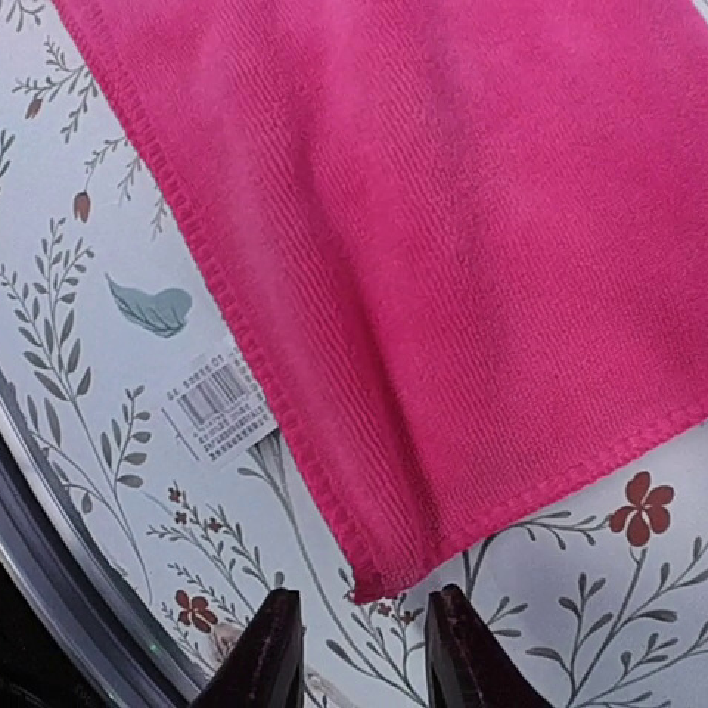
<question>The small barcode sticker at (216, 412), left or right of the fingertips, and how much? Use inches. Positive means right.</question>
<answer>-1.5</answer>
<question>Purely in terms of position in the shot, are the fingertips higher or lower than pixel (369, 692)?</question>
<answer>higher</answer>
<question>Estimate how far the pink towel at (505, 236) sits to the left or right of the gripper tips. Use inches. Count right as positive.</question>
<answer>1.2</answer>
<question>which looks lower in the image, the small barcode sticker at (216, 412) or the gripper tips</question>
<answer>the gripper tips</answer>
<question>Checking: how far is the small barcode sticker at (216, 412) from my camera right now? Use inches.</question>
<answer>4.9</answer>
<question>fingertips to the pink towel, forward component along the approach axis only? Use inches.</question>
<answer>1.7</answer>
